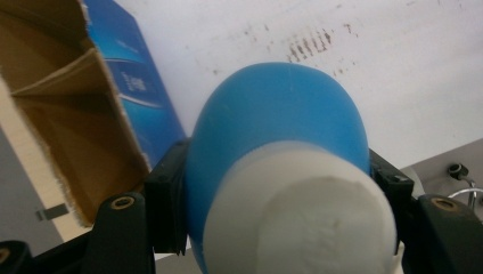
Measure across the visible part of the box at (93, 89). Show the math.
True size ≈ 17.3 cm
Edges: (25, 121), (152, 62)
Size in pixels = √((152 − 25)² + (121 − 62)²) = 140 px
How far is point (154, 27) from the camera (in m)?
0.381
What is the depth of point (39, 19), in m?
0.299
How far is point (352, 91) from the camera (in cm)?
38.3
